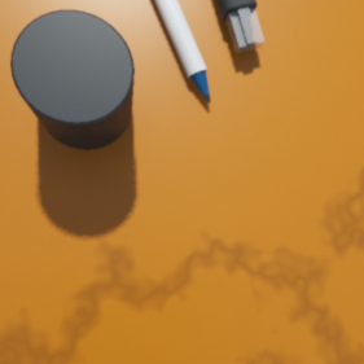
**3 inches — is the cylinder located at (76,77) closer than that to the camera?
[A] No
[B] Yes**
A

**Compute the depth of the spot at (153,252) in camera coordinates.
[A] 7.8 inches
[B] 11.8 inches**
A

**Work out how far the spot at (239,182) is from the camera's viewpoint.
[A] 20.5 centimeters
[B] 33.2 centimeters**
A

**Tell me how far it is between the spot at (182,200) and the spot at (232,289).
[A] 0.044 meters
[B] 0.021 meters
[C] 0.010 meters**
A

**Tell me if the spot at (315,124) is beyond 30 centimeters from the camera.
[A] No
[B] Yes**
A

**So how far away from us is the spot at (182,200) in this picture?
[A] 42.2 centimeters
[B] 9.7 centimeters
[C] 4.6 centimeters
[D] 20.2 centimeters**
D

